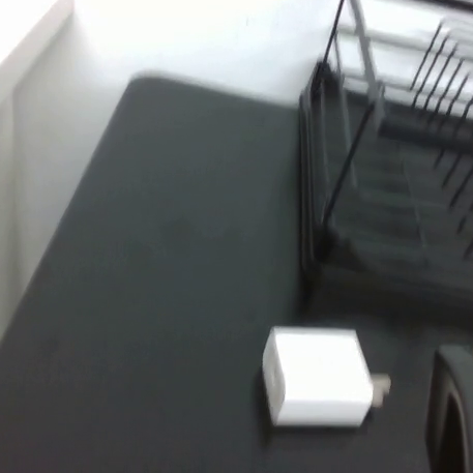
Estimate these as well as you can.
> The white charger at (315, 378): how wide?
About 5.7cm.
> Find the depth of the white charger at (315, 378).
About 35.4cm.
